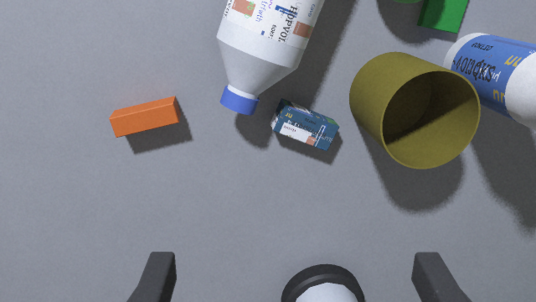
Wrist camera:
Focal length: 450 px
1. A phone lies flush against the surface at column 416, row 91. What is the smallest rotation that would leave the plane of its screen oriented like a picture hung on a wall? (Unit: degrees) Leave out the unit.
90
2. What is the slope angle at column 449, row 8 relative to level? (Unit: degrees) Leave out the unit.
0
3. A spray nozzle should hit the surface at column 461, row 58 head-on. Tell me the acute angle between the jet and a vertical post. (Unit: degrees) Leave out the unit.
90
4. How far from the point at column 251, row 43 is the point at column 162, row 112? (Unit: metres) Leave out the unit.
0.103
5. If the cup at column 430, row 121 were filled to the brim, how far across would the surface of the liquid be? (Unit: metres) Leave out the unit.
0.077
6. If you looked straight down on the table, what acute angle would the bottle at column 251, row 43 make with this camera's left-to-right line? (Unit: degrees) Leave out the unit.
69
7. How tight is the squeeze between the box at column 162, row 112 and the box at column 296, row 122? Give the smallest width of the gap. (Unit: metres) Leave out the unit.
0.082
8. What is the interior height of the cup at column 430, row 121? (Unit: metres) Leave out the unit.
0.079
